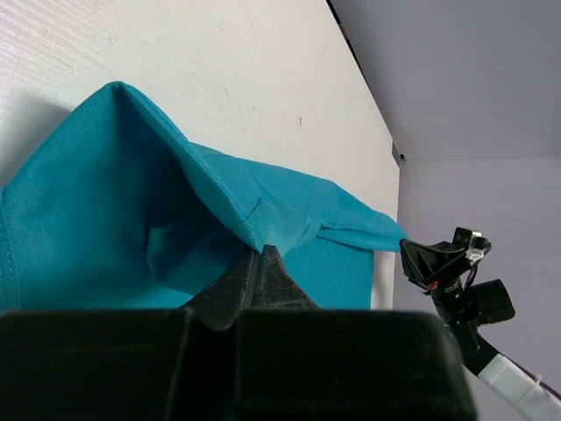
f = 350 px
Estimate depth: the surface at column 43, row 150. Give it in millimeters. 127 mm
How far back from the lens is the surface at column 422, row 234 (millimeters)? 900 mm
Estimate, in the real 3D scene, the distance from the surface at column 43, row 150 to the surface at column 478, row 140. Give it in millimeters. 863 mm
